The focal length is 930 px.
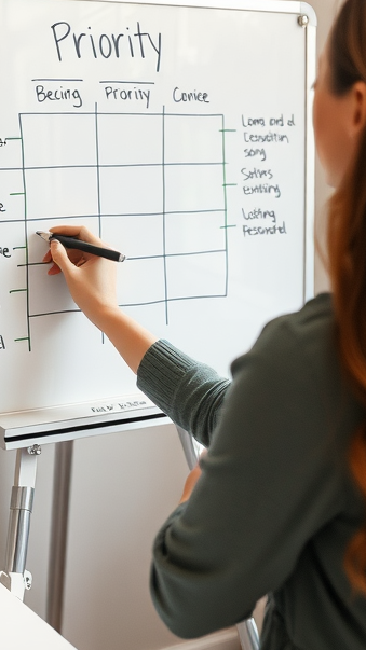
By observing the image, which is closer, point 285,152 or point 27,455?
point 27,455

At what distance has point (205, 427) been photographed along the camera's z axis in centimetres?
124

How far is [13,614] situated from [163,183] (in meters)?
0.81

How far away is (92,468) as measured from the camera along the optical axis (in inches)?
83.3

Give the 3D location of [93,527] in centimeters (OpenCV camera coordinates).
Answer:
(-21, 47, 215)

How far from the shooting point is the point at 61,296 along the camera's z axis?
1535 millimetres

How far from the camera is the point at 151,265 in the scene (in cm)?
163

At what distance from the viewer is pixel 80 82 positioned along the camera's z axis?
1535 millimetres

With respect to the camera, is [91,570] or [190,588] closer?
[190,588]

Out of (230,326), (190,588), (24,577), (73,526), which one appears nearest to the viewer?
(190,588)

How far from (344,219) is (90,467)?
4.69 ft

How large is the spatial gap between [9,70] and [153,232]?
370mm

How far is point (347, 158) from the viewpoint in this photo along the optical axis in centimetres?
85

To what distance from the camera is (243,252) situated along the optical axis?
1760 mm

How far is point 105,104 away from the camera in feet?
5.12

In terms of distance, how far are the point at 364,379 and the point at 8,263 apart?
87 centimetres

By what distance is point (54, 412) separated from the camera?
1.54 m

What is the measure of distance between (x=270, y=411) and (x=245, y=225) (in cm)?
102

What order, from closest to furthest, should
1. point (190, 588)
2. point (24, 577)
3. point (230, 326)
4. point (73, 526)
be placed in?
point (190, 588)
point (24, 577)
point (230, 326)
point (73, 526)

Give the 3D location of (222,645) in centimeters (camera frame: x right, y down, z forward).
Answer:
(10, 82, 241)

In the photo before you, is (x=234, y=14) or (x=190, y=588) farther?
(x=234, y=14)

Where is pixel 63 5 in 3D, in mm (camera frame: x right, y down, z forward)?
(-195, -521, 1505)

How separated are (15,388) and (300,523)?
815mm
